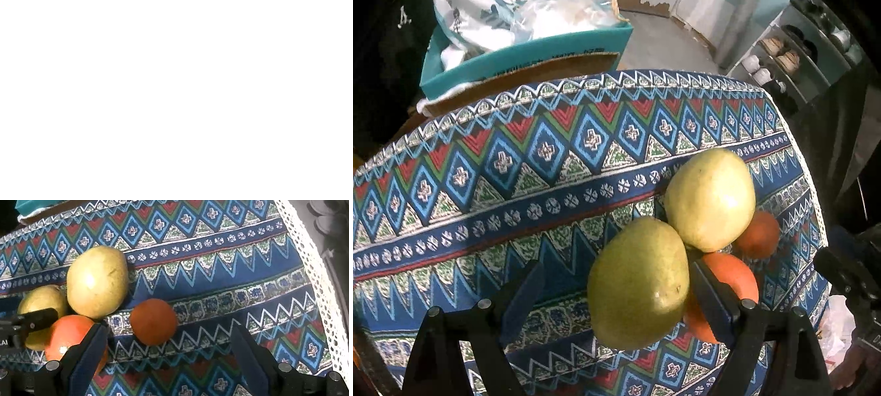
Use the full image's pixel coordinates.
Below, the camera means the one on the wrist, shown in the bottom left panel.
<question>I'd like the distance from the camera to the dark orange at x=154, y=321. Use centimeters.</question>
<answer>Around 17 cm</answer>
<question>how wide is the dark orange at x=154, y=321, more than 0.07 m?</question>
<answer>No</answer>
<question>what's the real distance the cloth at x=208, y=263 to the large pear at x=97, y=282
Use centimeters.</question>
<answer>Around 13 cm</answer>
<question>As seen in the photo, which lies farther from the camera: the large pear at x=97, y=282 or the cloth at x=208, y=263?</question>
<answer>The cloth</answer>
